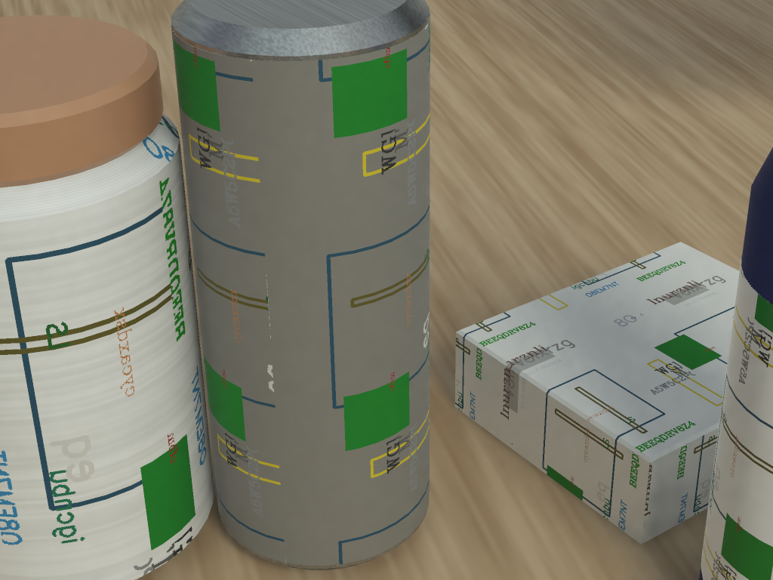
Depth estimate for the can at <312, 266>, please.
A: 46.0 cm
B: 27.3 cm
B
Depth estimate for the box at <612, 384>, please.
A: 33.9 cm
B: 59.7 cm
A
Depth estimate for the surface at <336, 312>, please.
A: 28.0 cm
B: 14.7 cm
A
Depth estimate for the surface at <454, 324>, please.
A: 70.0 cm
B: 14.8 cm
C: 24.8 cm
D: 41.7 cm
D
Depth estimate for the surface at <766, 289>, please.
A: 5.7 cm
B: 11.8 cm
C: 24.6 cm
D: 2.7 cm
C
Depth estimate for the surface at <324, 83>, please.
A: 13.0 cm
B: 25.4 cm
B
